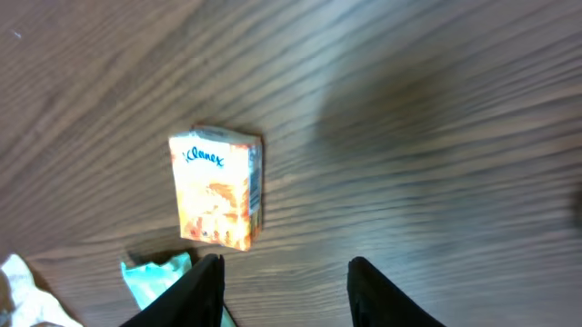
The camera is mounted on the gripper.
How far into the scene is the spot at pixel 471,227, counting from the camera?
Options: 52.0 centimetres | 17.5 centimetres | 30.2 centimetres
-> 17.5 centimetres
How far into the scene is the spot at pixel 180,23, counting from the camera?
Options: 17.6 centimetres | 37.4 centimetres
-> 17.6 centimetres
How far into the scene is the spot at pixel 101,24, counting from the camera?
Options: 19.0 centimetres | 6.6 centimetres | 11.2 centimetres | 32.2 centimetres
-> 19.0 centimetres
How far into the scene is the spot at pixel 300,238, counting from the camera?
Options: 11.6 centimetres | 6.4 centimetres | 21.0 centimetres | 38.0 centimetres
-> 21.0 centimetres
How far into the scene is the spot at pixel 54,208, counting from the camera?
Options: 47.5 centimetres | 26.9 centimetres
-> 26.9 centimetres
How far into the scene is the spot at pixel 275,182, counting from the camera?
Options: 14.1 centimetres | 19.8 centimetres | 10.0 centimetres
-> 19.8 centimetres
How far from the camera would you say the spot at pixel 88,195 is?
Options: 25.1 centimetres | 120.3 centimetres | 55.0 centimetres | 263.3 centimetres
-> 25.1 centimetres
